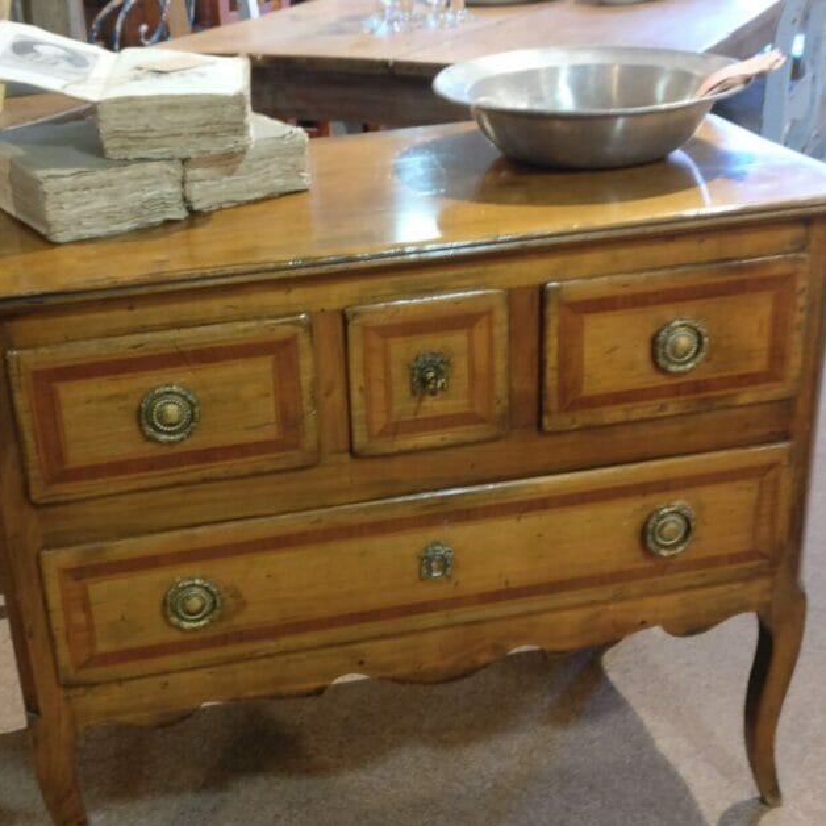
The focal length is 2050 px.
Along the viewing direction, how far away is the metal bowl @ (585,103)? That's 2.65 metres.
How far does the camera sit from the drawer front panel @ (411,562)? About 2.47 metres.
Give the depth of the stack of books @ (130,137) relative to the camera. Around 2.33 metres.
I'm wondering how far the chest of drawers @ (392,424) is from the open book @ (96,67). About 0.57 metres, straight-line.
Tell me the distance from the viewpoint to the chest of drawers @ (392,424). Roughly 2.38 metres from the viewpoint.
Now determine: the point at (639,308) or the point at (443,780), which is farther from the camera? Farther: the point at (443,780)
